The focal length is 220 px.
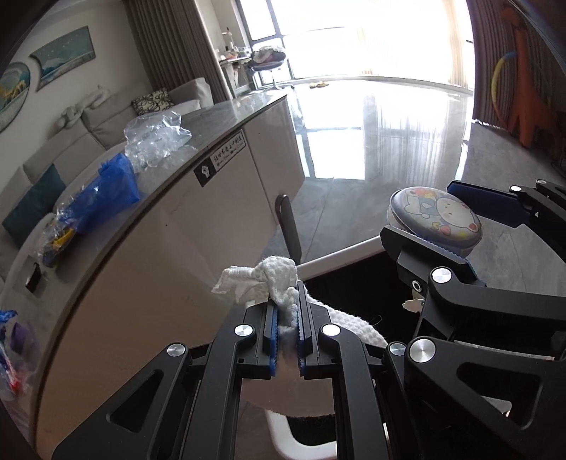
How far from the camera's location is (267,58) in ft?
7.82

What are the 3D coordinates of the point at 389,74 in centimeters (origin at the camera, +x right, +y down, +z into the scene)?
(166.0, -258.6, 242.8)

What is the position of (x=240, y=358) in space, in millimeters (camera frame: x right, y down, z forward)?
(-15, 42, 66)

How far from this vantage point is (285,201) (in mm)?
464

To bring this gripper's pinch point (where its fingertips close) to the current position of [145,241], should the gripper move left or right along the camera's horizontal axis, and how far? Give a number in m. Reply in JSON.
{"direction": "left", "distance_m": 0.146}

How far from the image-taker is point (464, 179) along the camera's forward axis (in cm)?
68.0

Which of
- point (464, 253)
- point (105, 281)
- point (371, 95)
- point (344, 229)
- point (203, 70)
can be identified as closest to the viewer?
point (464, 253)

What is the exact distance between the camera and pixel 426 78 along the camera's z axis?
2.16m

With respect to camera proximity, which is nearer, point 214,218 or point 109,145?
point 214,218

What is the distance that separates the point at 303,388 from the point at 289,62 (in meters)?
4.19

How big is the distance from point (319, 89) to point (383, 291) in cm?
299.0

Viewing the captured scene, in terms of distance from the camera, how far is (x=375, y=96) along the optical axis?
178.4cm

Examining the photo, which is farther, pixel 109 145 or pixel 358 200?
pixel 109 145

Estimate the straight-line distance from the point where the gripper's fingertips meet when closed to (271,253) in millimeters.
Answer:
521

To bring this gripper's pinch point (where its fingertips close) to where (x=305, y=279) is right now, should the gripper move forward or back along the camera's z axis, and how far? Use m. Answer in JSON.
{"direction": "forward", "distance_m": 0.110}

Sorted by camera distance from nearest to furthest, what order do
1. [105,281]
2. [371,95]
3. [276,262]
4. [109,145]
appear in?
[276,262], [105,281], [109,145], [371,95]

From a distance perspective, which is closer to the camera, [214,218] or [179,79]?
[214,218]

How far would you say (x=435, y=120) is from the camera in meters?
1.19

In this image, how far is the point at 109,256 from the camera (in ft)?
0.52

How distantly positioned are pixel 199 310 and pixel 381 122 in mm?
1529

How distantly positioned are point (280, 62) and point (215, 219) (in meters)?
3.26

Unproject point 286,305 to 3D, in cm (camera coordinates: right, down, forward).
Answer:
(0.1, 3.1, 9.7)

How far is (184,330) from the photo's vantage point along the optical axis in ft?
0.85

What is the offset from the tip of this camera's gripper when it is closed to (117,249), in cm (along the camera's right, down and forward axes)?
(-16.2, -2.3, 3.6)

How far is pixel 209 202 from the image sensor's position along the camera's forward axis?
0.28 meters

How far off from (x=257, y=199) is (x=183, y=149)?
0.16m

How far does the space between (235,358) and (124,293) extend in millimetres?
188
